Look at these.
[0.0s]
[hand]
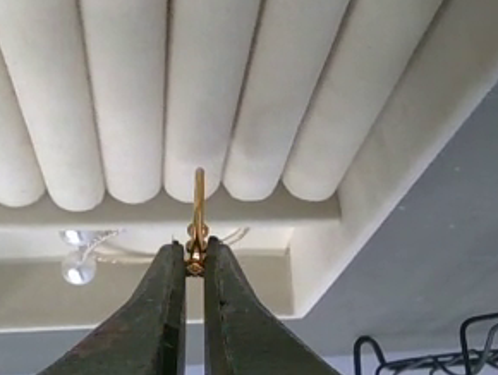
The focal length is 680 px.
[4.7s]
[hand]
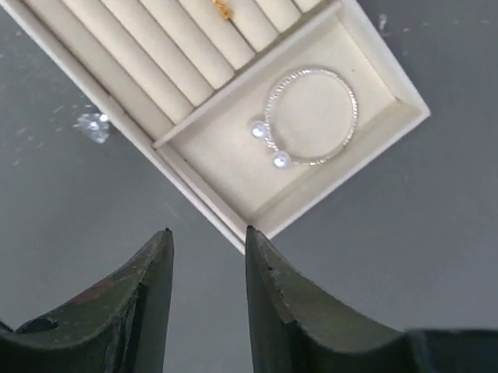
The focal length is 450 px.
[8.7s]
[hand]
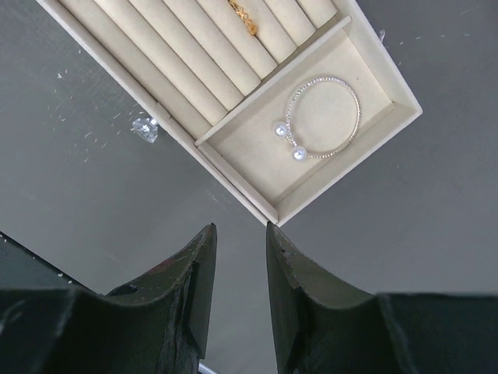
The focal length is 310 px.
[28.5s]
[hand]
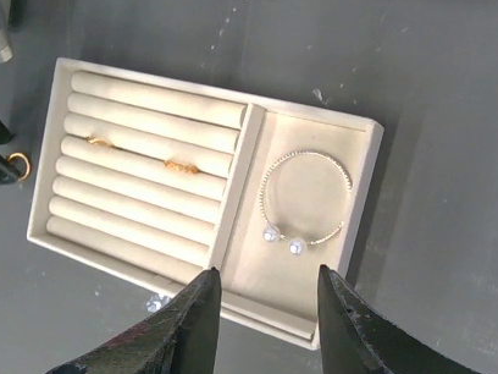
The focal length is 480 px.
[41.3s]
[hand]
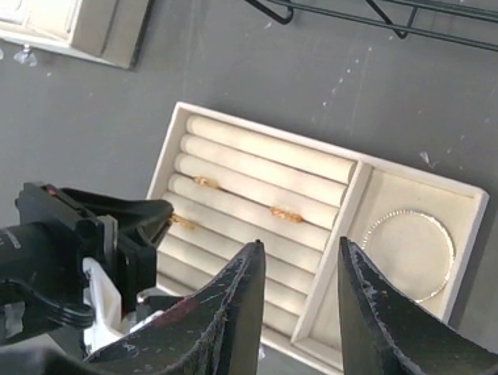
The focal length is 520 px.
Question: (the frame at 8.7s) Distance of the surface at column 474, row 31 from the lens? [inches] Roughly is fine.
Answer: 8 inches

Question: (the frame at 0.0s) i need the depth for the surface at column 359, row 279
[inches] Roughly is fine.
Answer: 13 inches

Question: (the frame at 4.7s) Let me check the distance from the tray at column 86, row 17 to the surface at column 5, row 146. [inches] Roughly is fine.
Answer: 4 inches

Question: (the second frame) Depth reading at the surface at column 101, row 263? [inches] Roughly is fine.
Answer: 11 inches

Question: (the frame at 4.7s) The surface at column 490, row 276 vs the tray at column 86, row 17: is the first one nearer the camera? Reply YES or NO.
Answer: NO

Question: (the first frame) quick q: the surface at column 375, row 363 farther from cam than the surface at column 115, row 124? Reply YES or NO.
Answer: YES

